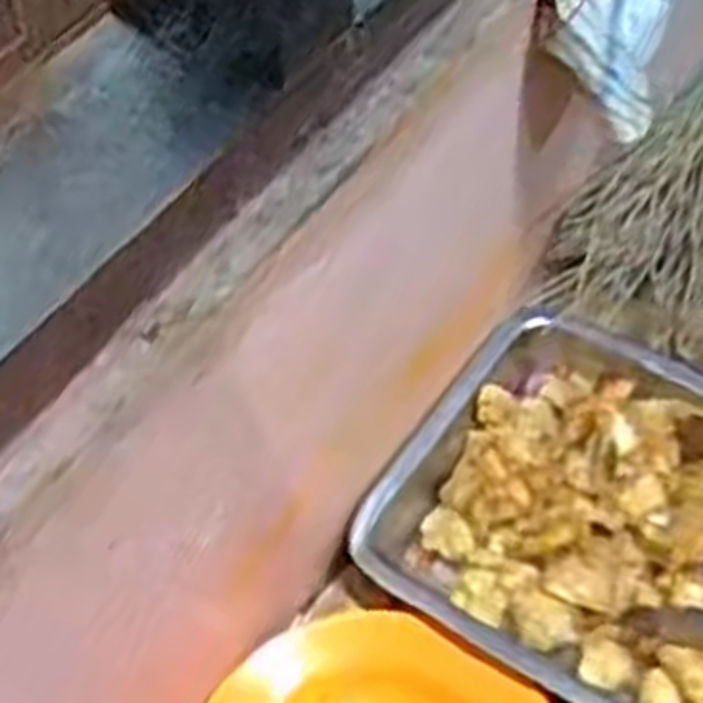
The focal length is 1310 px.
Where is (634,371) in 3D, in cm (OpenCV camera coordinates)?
(19.3, 1.3, 90.5)

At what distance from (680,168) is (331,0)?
0.452 metres

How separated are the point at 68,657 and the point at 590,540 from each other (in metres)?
0.352

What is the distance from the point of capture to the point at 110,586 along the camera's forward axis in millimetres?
594

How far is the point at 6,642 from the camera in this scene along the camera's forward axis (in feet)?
1.799

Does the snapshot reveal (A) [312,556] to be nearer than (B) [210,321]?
No

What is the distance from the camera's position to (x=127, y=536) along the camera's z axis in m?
0.586

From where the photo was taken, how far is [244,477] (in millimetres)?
678

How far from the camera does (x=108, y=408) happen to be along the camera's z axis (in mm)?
528

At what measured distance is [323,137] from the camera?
2.027 feet

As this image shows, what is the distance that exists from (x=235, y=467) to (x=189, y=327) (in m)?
0.144

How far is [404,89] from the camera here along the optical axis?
64.7 centimetres

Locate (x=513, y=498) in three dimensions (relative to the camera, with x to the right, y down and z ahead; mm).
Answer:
(101, 90, 834)

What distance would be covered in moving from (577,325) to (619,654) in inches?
9.22

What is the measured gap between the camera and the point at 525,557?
2.692 feet

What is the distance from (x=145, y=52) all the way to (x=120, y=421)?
0.164 m

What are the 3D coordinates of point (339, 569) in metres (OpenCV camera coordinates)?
(-0.008, 0.136, 0.847)

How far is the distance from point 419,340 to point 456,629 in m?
0.209

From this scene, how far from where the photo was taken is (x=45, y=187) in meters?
0.537
